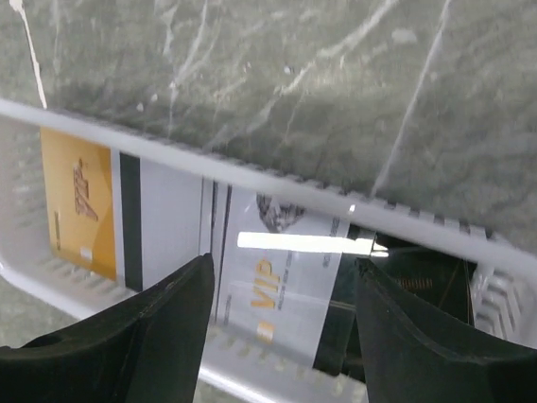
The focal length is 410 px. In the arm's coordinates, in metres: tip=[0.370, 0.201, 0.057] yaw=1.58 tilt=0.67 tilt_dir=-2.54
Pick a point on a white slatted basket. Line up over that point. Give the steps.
White slatted basket: at (521, 306)
Where the gripper would land: (310, 237)
Offset right in the picture ~ 0.083 m
Offset up in the picture ~ -0.014 m
Picture right, in the arm's axes = (cos(yaw), sin(yaw)) = (cos(1.58), sin(1.58)) = (-0.009, 1.000)
Picture up, in the arm's axes = (-sin(yaw), cos(yaw)) = (-1.000, -0.009)
Move = offset right * picture right + offset up * picture up = 0.083 * (-0.009, 1.000) + (-0.014) * (-1.000, -0.009) = (0.013, 0.083) m
Goal = tip + move = (0.370, 0.201) + (0.013, 0.083) = (0.383, 0.284) m
Length of the move = sqrt(0.013**2 + 0.083**2) = 0.084 m
Already lined up (within 0.02 m)? 0.084 >= 0.02, so no
